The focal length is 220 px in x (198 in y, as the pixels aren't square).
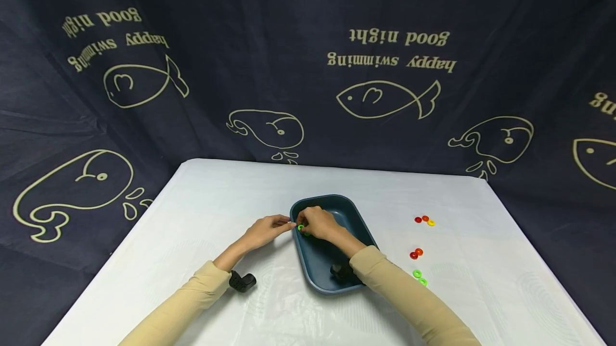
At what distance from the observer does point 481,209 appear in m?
0.63

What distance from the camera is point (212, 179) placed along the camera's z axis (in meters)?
0.68

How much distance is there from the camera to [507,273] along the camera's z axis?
1.669 feet

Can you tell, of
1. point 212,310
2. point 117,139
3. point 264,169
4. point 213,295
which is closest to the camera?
point 213,295

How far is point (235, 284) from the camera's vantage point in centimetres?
40.8

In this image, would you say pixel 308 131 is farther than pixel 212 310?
Yes

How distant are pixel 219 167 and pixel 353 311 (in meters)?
0.58

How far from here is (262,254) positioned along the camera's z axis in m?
0.52

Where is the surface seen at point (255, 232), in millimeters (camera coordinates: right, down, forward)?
(-107, 134, 457)

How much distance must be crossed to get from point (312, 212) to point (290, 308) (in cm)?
21.2

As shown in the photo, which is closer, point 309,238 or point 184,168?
point 309,238

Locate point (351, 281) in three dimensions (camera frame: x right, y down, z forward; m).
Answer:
(0.090, 0.253, 0.469)

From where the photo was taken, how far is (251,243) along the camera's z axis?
433 millimetres

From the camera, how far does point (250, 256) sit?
1.693ft

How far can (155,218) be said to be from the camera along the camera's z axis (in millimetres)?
586

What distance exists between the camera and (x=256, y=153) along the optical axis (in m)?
0.73

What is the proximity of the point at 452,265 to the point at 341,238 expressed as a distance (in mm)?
298

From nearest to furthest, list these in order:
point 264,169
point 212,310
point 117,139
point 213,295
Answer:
point 213,295
point 212,310
point 117,139
point 264,169

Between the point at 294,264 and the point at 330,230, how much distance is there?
145 mm

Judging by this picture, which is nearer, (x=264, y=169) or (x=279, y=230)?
(x=279, y=230)

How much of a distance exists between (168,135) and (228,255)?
1.568ft

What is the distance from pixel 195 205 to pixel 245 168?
196 mm

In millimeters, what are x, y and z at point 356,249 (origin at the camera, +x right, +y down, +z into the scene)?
(90, 156, 414)
